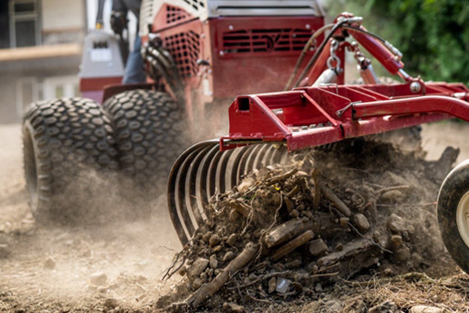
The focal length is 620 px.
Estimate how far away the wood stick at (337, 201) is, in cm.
332.6
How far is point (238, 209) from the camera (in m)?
3.170
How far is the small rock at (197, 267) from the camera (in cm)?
298.6
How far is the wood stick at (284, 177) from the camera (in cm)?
329.1
